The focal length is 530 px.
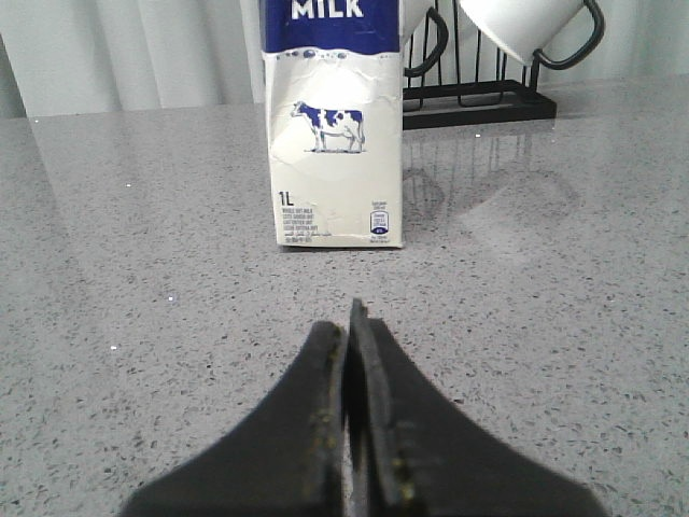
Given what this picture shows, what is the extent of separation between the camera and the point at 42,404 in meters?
0.215

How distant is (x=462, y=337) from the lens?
0.234m

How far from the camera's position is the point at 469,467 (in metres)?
0.064

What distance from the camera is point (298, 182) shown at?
0.963ft

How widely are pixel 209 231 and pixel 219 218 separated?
0.83 inches

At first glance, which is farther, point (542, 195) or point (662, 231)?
point (542, 195)

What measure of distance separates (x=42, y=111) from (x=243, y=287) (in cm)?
56.9

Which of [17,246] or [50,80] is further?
[50,80]

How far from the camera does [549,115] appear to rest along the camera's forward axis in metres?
0.537

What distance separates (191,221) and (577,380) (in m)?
0.263

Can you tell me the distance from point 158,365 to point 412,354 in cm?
11.0

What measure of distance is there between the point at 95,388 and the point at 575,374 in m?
0.195

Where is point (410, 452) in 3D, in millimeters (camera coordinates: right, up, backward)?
(8, -27, -67)

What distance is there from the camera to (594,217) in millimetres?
333

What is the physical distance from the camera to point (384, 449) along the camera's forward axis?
0.069 meters

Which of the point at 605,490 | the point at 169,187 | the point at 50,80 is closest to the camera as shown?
the point at 605,490

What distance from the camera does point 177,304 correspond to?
27.4 cm

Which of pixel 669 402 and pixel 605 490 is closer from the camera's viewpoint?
pixel 605 490

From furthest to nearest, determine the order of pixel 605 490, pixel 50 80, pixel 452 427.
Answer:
1. pixel 50 80
2. pixel 605 490
3. pixel 452 427

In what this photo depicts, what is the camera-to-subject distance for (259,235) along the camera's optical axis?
0.341 meters

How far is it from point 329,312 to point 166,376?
0.079 metres

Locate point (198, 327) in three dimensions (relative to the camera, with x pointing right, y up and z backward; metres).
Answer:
(-0.070, -0.045, -0.254)

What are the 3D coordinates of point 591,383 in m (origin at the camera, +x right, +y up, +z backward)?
(0.095, -0.057, -0.204)
